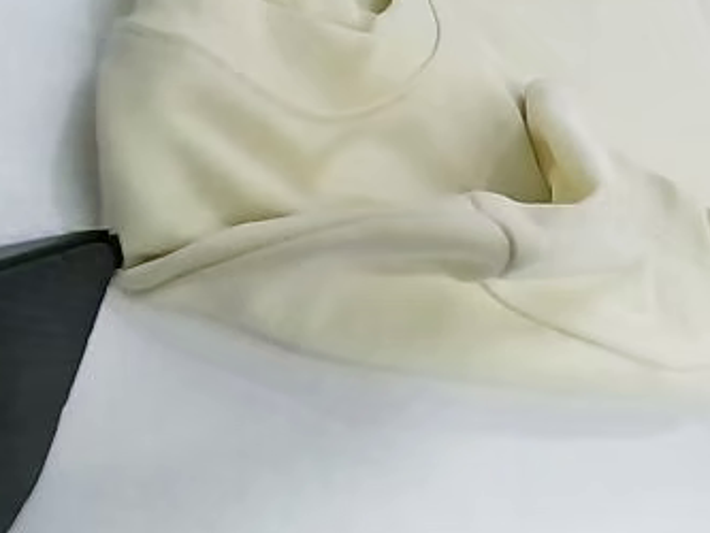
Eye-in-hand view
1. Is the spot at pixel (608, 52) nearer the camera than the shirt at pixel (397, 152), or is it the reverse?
The shirt at pixel (397, 152)
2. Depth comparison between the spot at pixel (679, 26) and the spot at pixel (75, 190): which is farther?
The spot at pixel (679, 26)
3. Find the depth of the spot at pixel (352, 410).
0.125 m
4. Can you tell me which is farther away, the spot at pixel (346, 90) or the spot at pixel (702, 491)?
The spot at pixel (702, 491)
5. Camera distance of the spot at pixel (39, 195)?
0.106 m
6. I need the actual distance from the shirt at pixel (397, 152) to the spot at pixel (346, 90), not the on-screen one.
0.019 m
